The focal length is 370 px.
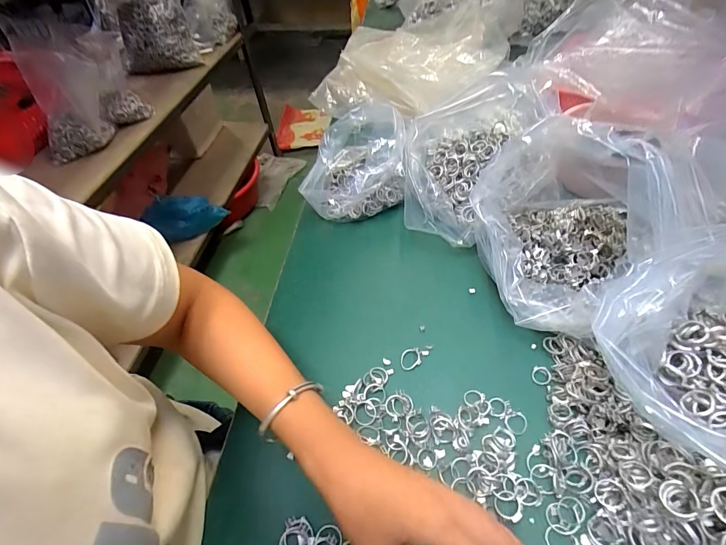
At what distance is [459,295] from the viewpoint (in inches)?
17.96

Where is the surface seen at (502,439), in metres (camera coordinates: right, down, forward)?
(0.128, 0.152, 0.339)

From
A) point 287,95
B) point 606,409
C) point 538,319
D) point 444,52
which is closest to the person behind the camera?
point 606,409

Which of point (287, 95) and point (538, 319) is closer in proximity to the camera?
point (538, 319)

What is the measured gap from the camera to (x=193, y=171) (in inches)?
61.85

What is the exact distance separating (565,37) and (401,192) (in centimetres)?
35.0

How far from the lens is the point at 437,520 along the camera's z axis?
216 mm

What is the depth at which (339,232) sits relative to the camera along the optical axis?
20.42 inches

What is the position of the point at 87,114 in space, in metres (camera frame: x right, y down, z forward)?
(-0.654, -0.376, 0.879)

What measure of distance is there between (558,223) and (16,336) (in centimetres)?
44.5

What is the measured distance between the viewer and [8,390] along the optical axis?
0.161 metres

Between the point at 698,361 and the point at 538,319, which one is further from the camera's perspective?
the point at 538,319

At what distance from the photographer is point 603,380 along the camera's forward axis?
34.3cm

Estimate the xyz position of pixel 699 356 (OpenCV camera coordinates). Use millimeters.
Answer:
(256, 63, 282)

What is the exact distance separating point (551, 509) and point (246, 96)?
2.511m

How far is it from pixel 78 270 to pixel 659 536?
1.385ft

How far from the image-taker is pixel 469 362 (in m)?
0.429

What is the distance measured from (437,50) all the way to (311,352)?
2.339 feet

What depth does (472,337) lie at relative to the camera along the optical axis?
437mm

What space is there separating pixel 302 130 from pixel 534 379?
191.8 cm

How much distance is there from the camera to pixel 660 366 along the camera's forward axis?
29.8 cm

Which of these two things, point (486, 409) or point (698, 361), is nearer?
point (698, 361)

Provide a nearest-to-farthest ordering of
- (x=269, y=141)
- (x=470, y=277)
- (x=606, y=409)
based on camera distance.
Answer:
(x=606, y=409), (x=470, y=277), (x=269, y=141)
